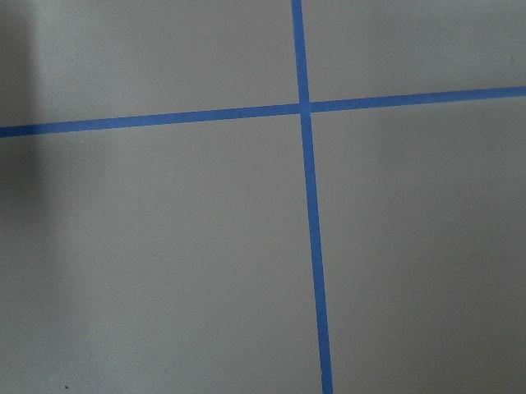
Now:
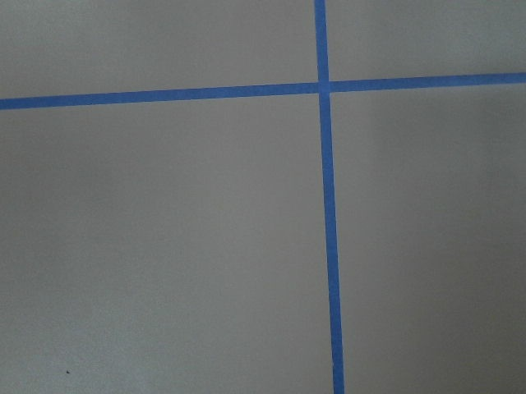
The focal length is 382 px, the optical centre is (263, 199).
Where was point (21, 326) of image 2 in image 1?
[21, 343]
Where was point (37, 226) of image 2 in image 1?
[36, 247]
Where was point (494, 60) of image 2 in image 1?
[464, 77]
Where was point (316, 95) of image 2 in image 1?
[298, 115]
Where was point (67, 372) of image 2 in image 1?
[66, 387]
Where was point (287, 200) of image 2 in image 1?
[273, 215]
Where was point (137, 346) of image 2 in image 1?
[133, 360]
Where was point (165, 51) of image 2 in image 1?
[155, 78]
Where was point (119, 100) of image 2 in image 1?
[112, 125]
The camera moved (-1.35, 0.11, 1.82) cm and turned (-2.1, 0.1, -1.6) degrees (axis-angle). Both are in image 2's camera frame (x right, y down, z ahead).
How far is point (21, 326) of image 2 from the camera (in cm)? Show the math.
Same point in image 1: (21, 343)
Lens distortion: small
With the camera's turn undone = (21, 343) rotated by (2.1, -0.1, 1.6) degrees = (19, 321)
Parallax in y = 321 - 326 = -5 px, too small to triangulate
Estimated depth ≈ 35.5 cm
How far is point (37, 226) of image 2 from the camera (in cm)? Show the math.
Same point in image 1: (36, 247)
Lens distortion: small
With the camera's turn undone = (36, 247) rotated by (2.1, -0.1, 1.6) degrees = (35, 227)
Parallax in x = 35 - 37 = -2 px, too small to triangulate
Estimated depth ≈ 35.4 cm
